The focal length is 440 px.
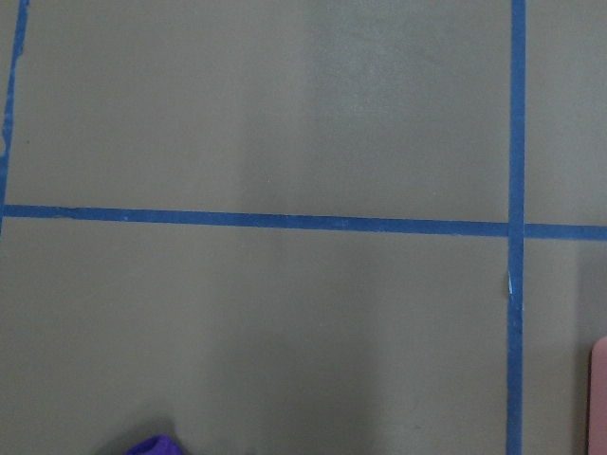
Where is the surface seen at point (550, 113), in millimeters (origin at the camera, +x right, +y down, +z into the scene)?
(173, -79, 307)

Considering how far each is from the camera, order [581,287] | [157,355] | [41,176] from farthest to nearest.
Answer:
[41,176] > [157,355] > [581,287]

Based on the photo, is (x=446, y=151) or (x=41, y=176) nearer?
(x=446, y=151)

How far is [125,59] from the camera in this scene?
1.156 feet

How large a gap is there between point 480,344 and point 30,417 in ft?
1.120

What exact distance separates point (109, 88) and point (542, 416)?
15.75 inches

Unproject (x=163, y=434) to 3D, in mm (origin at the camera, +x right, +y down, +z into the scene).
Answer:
(-104, 154, 324)

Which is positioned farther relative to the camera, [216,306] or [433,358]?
[216,306]

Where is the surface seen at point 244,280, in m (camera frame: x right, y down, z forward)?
(-0.045, 0.040, 0.326)

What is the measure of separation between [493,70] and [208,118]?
0.214 m

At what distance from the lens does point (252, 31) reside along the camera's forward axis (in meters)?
0.340

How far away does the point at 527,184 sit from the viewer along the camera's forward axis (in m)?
0.305

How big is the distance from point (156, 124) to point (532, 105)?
279 millimetres

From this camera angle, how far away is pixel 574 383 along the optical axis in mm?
291

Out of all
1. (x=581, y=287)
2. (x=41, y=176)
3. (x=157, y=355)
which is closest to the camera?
(x=581, y=287)

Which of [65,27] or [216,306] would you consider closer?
[216,306]

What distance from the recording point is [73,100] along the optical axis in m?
0.355

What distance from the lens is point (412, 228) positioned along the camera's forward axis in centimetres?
31.3

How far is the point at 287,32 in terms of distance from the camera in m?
0.337

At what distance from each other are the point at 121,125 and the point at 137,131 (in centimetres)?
1.4

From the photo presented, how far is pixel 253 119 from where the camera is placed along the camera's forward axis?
335mm

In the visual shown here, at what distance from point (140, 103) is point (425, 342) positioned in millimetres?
282

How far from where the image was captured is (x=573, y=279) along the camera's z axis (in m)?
0.297
